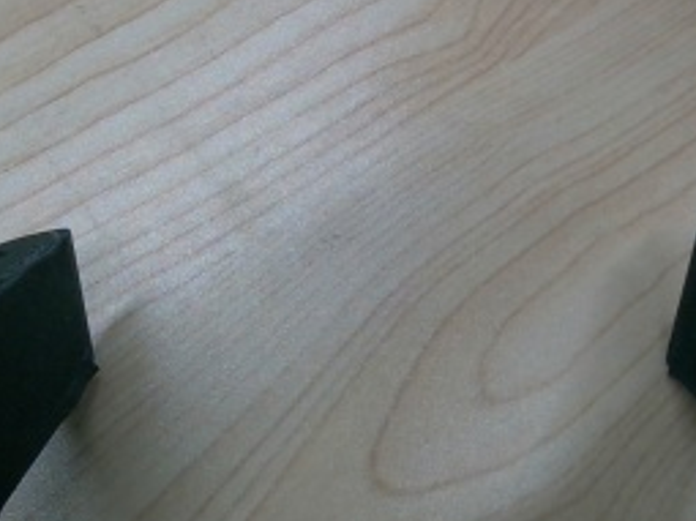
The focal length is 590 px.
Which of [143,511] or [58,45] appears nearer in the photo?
[143,511]

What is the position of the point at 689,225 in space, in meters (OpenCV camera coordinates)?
(0.061, -0.006, 0.106)

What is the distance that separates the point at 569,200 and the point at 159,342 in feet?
0.25

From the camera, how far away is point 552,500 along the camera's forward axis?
0.09 metres

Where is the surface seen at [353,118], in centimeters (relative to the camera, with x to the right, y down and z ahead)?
(0.1, -2.7, 11.4)

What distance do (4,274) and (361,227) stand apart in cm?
5.6

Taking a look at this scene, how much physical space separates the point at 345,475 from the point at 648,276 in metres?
0.06

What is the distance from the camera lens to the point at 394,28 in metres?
0.12

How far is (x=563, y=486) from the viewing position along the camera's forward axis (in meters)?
0.09

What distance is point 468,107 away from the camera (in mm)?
115

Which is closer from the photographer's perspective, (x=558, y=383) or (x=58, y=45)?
(x=558, y=383)

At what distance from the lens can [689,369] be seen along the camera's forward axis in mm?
88

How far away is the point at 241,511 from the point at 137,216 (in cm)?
5.3

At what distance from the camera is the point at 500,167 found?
11.0cm

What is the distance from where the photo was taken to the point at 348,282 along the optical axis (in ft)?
0.33

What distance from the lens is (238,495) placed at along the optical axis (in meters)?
0.09

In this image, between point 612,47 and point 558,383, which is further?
point 612,47

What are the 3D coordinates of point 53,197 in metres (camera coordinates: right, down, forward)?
(-0.053, -0.011, 0.106)

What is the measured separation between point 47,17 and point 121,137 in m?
0.03

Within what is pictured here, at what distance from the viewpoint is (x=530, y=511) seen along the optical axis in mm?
87

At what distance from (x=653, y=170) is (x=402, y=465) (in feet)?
0.23
